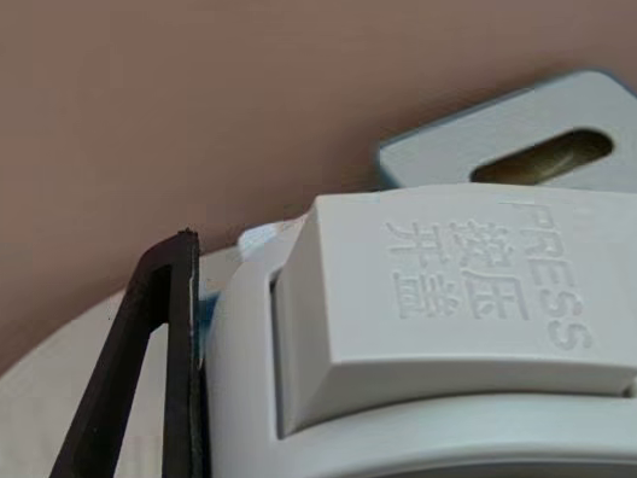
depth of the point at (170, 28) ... 451 mm
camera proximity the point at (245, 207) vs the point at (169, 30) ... The point at (169, 30)
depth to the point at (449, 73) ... 550 mm
